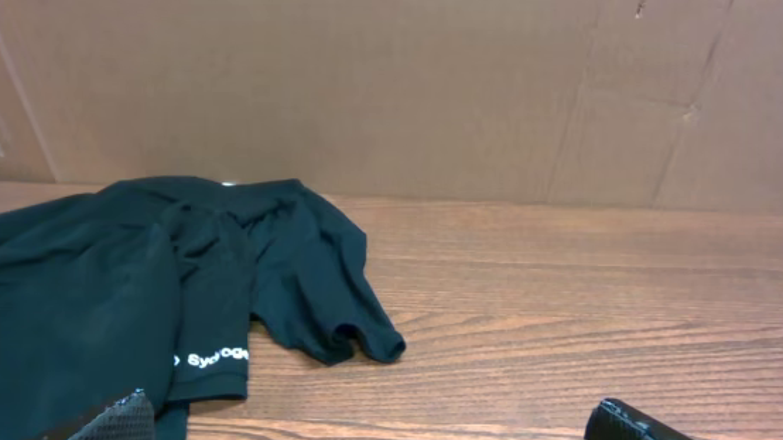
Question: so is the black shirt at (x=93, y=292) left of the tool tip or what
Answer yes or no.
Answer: yes

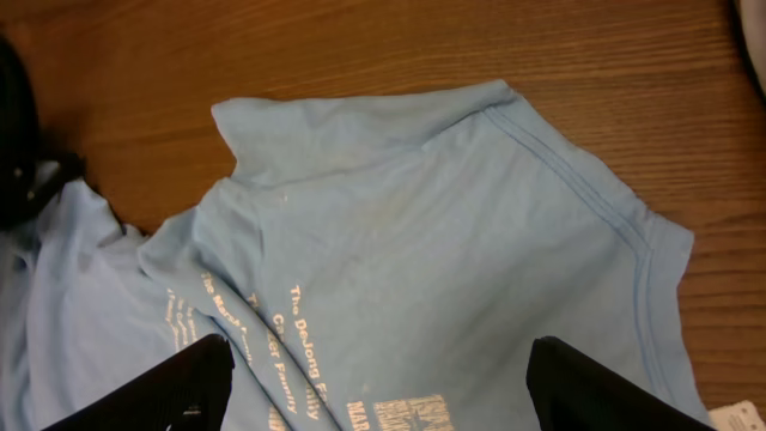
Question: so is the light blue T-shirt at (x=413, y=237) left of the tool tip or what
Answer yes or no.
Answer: no

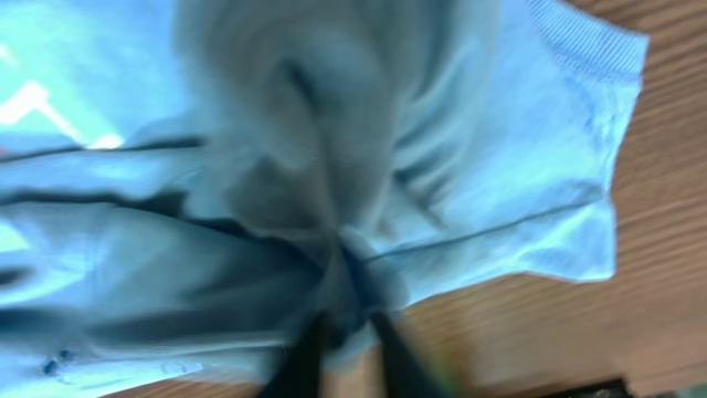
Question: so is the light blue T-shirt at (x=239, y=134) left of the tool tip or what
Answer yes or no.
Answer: yes

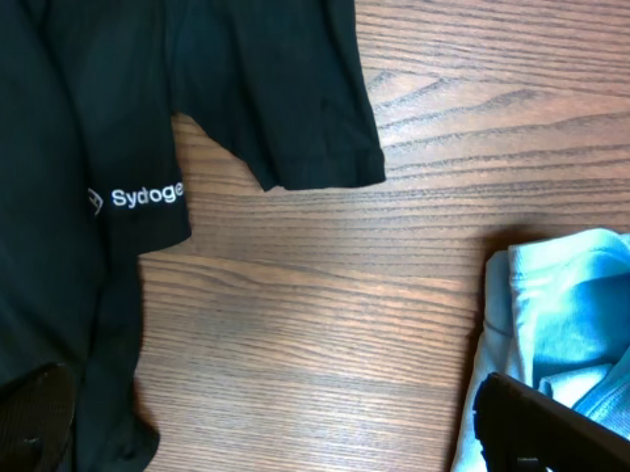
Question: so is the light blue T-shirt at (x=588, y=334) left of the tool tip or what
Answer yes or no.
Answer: no

